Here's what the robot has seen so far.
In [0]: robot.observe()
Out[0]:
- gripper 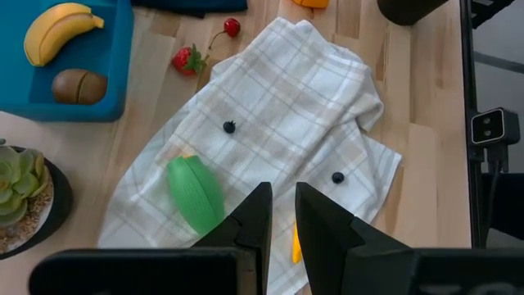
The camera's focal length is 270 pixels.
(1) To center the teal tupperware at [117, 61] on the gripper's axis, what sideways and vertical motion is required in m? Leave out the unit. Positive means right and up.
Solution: -0.174, 0.047
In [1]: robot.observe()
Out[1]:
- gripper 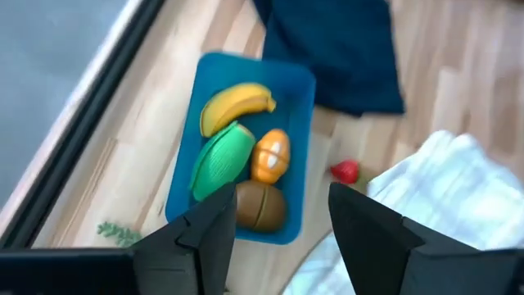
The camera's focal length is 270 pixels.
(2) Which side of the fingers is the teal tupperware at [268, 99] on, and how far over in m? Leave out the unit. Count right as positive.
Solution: -0.004
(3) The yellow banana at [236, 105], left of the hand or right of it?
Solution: left
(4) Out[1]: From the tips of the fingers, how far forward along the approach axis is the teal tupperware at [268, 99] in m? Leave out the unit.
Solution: 0.235
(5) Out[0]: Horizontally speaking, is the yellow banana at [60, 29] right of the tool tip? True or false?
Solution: False
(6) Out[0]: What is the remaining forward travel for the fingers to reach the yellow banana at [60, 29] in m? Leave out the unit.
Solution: 0.239
